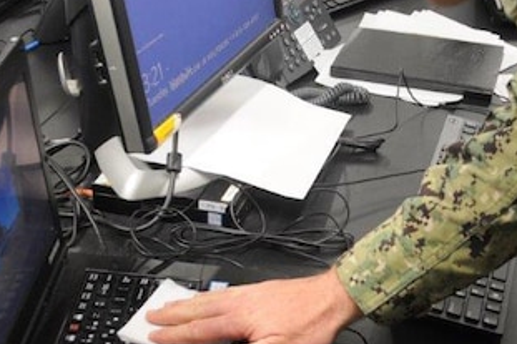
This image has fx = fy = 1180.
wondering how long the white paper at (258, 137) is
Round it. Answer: 1 foot
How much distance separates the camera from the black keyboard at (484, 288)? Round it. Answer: 5 feet
